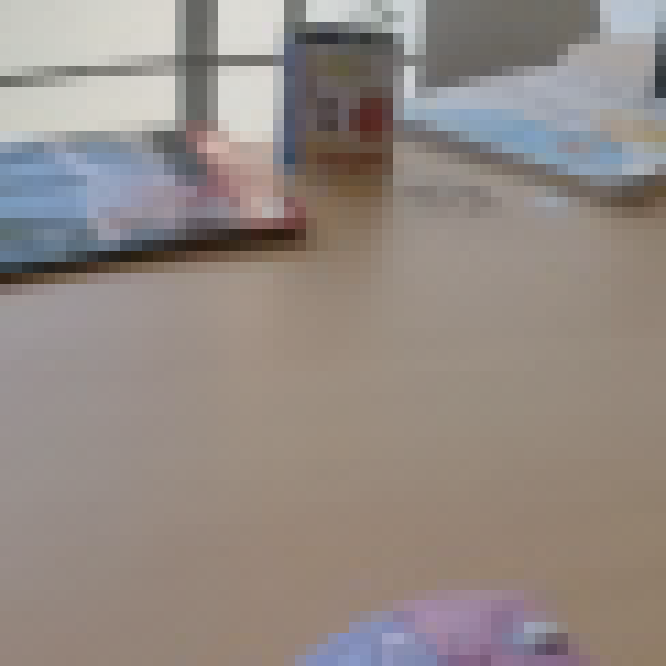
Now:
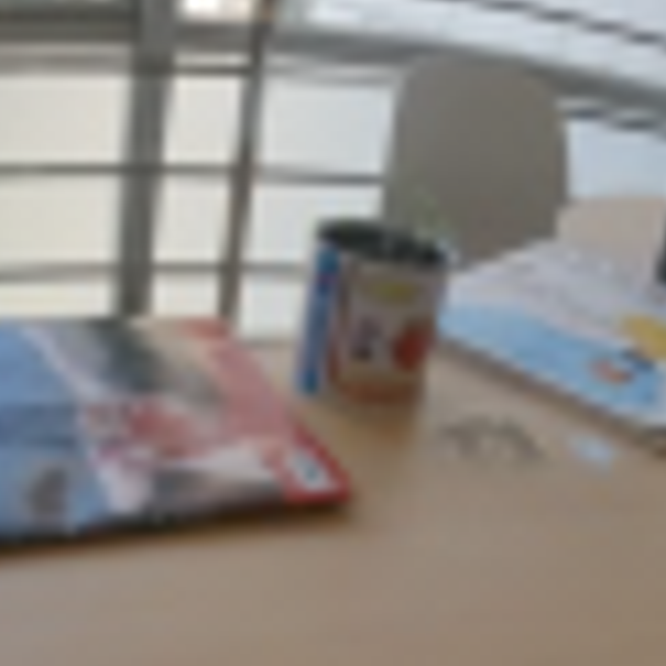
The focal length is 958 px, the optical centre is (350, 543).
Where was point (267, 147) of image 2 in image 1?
hidden
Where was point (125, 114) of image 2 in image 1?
[177, 11]
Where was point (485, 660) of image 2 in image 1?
[410, 333]
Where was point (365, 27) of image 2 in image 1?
out of view
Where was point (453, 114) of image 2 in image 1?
out of view
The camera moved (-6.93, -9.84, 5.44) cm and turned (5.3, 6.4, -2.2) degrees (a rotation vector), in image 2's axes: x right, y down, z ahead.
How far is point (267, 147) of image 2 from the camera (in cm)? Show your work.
Same point in image 1: hidden, so can't triangulate
Depth by eye ≈ 174.2 cm
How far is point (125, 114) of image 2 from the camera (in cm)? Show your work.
Same point in image 1: (177, 11)
Lens distortion: too large to triangulate
Depth by eye ≈ 163.2 cm
